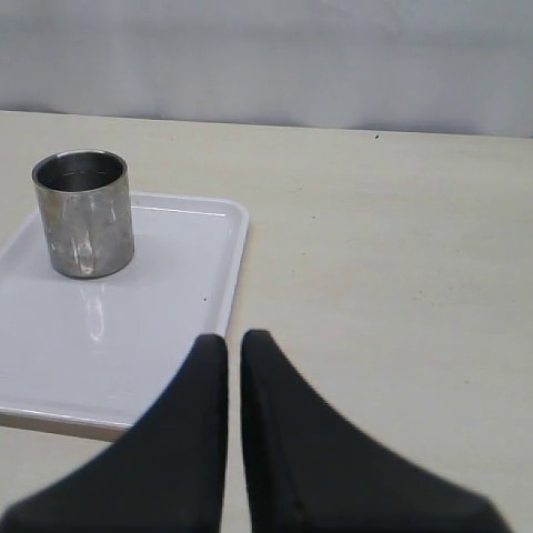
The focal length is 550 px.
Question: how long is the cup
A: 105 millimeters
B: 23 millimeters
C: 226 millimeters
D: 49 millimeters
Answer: A

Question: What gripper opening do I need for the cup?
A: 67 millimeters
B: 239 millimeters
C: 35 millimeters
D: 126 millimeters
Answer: A

